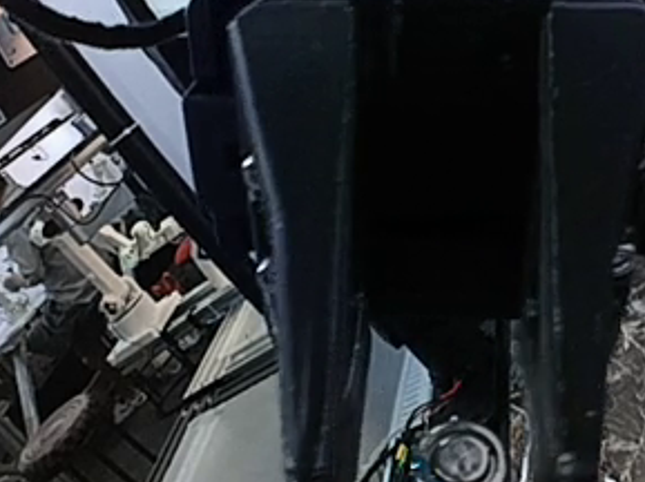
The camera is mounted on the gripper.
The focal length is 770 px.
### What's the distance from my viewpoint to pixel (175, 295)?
62.5 in

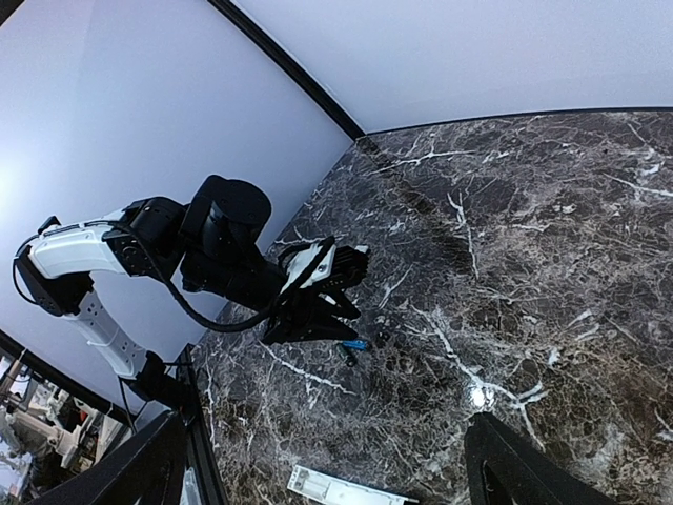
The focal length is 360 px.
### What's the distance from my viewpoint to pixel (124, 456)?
2.5 in

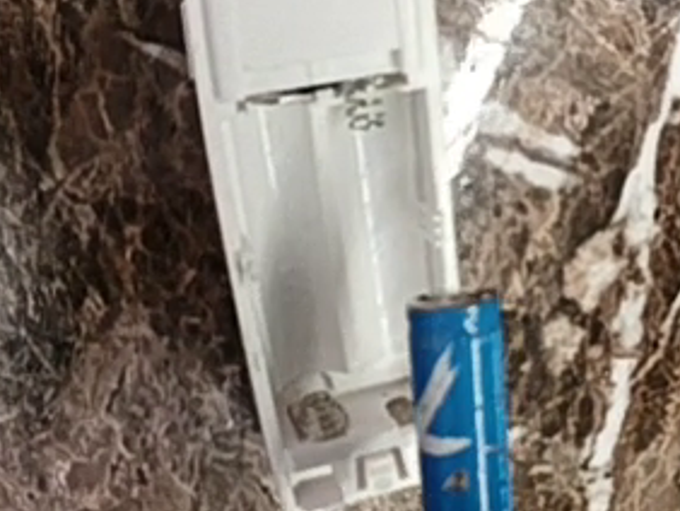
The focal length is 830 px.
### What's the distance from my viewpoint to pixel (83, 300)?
4.7 in

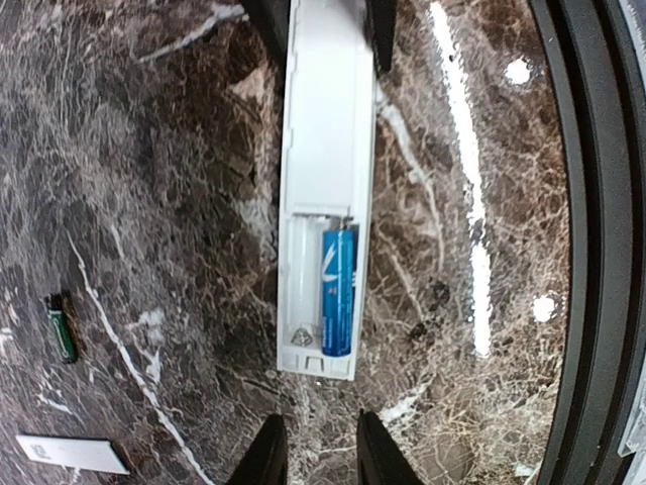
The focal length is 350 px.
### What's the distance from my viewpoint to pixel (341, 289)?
4.3 in

